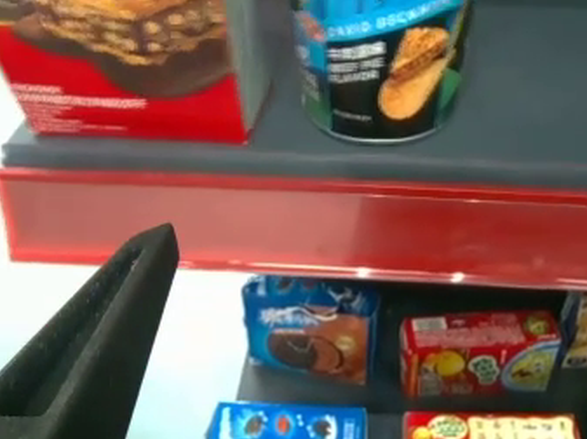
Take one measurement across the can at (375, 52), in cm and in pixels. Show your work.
Real span ≈ 6.1 cm
Edge pixels: (296, 52), (464, 52)
Span in pixels = 464 − 296 = 168 px
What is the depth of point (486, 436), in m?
0.46
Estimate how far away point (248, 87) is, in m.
0.22
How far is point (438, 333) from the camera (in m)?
0.53
